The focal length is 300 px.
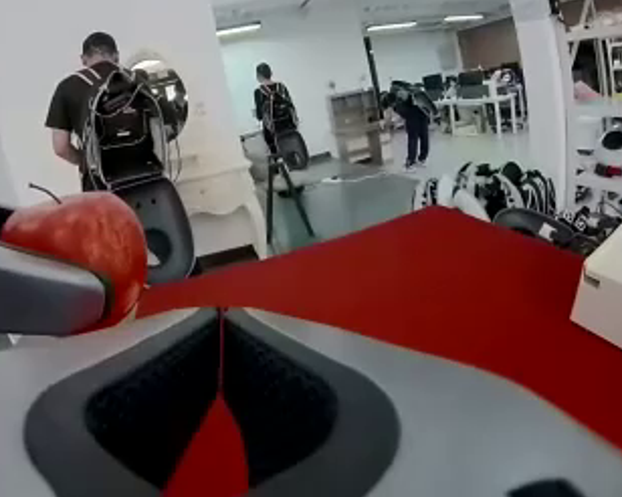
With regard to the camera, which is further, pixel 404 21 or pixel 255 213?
pixel 404 21

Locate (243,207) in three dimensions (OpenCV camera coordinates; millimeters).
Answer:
(-387, -233, 1741)

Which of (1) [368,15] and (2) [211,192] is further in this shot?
(1) [368,15]

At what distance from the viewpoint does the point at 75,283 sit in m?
0.100

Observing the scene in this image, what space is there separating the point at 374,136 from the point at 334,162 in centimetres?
90.5

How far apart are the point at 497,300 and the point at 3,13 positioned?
276.1cm

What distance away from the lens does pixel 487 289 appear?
1.470ft

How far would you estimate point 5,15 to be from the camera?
95.2cm

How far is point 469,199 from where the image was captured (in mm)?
1676

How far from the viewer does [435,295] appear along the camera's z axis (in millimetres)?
461

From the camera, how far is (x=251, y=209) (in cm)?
169.6

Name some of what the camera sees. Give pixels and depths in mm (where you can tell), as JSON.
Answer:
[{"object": "apple", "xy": [77, 243], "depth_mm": 109}, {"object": "slit", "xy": [221, 354]}]

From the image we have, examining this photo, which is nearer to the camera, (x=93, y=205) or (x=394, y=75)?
(x=93, y=205)

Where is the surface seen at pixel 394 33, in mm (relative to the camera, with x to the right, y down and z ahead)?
(1738, -3736, 4754)

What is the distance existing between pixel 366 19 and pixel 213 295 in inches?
225.02

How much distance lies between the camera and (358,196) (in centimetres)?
317.5

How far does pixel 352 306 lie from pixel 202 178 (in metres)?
1.299

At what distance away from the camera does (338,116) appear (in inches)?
185.75
